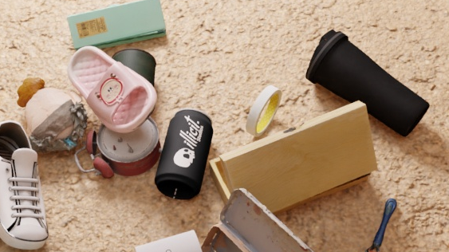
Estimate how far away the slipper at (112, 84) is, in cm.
127.7
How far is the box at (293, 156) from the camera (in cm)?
121.4
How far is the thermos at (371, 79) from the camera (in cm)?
131.0
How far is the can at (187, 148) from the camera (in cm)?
126.2
